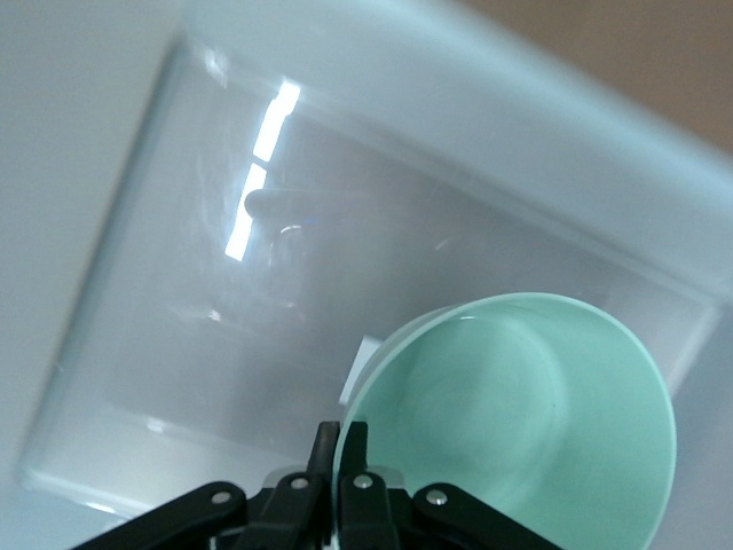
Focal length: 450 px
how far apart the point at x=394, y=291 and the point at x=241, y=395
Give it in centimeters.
~8.6 cm

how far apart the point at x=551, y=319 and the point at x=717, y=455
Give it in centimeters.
~15.9 cm

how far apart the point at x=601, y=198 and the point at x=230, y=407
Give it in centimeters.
~20.1 cm

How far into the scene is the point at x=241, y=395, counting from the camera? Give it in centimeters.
~20.6 cm

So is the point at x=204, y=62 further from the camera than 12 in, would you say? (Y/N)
N

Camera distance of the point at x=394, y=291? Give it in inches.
~8.1 in

